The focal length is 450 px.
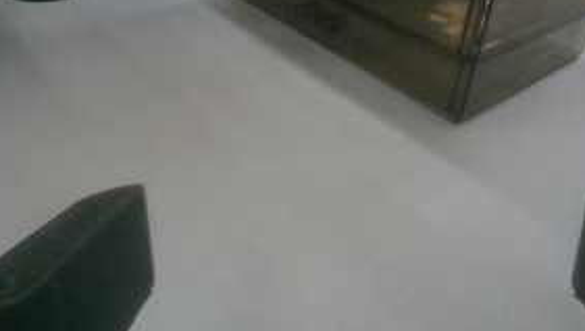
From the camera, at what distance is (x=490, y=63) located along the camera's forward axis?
21.8 cm

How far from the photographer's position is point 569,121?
23.3cm

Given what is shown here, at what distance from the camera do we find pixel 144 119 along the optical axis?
0.782 feet

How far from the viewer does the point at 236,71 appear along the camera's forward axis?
27.6 centimetres

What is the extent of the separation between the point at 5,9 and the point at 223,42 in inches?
6.77

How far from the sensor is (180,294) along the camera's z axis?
160 millimetres

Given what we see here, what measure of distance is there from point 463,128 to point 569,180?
0.056 meters

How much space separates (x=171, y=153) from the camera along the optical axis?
0.714ft

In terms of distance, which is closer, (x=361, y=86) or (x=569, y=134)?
(x=569, y=134)

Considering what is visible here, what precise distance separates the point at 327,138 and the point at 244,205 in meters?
0.059

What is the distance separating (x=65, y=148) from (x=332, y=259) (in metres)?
0.140

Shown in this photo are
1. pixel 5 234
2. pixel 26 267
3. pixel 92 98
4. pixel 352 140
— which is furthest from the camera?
pixel 92 98

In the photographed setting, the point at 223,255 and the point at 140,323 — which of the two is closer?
the point at 140,323

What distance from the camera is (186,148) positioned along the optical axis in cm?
22.0

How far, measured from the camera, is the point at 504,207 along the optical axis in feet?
0.615

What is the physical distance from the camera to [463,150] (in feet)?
0.711

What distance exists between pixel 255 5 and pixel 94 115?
16.1cm

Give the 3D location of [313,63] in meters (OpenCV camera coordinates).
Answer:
(0.013, -0.064, 0.283)

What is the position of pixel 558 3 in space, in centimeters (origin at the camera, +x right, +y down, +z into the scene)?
(14.0, -8.5, 22.9)

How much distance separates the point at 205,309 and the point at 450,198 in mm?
110

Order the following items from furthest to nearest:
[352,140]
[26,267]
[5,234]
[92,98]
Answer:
[92,98], [352,140], [5,234], [26,267]

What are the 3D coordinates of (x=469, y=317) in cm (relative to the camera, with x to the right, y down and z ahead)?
(6.0, 5.2, 14.9)

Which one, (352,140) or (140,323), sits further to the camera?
(352,140)
